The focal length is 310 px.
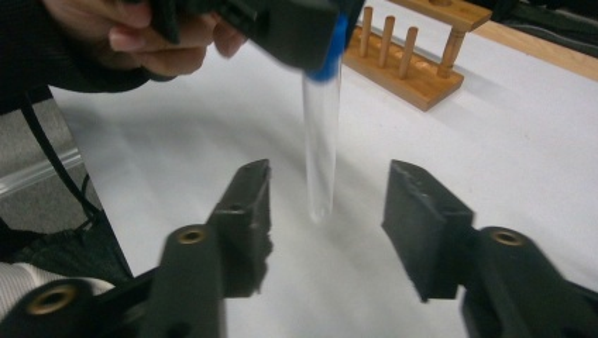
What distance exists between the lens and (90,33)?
0.590 feet

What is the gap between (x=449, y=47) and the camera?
0.314m

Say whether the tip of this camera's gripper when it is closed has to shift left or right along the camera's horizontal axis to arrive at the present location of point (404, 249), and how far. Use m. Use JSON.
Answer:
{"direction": "right", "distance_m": 0.023}

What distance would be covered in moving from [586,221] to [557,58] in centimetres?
29.5

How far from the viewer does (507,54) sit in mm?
394

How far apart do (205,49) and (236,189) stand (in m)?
0.128

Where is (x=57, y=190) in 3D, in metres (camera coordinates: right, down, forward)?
(-0.863, 0.079, 1.088)

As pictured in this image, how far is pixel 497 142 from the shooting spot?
0.973 feet

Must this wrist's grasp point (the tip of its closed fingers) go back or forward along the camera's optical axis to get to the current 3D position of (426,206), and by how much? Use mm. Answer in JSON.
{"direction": "back", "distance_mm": 34}

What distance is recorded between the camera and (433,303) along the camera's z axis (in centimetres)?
20.5

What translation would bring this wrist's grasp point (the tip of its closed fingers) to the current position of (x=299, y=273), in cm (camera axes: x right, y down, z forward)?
(-0.8, 6.9, 10.8)

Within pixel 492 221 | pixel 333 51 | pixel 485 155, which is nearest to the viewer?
pixel 333 51

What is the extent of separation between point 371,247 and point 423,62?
0.801 feet

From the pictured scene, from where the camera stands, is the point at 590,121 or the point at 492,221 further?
the point at 590,121

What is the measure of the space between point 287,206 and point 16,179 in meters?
1.292

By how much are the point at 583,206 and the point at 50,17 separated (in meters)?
0.403

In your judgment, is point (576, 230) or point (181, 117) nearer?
point (576, 230)

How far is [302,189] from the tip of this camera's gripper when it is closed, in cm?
15.6

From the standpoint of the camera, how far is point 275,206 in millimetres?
258

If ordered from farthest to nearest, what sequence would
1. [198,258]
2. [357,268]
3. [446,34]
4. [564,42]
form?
[564,42]
[446,34]
[357,268]
[198,258]

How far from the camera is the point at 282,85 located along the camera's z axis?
36.6cm

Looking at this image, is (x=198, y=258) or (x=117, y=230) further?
(x=117, y=230)

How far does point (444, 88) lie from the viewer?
0.329 meters

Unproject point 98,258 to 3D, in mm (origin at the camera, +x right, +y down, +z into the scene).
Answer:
(-195, 88, 296)

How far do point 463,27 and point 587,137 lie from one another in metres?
0.164

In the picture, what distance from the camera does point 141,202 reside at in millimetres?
265

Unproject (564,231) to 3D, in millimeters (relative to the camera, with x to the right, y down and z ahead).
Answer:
(205, 49, 235)
